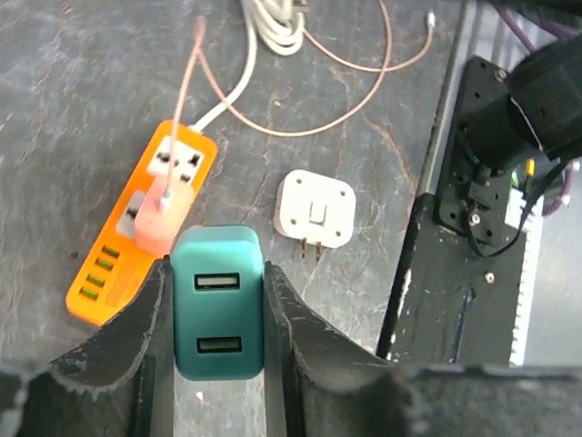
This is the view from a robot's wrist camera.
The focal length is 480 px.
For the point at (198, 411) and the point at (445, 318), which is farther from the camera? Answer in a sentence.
That would be the point at (445, 318).

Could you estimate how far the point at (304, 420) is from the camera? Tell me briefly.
Estimated at 6.3 centimetres.

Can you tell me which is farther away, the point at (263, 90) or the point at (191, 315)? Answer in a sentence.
The point at (263, 90) is further.

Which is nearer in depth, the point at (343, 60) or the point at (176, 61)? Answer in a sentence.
I'd say the point at (176, 61).

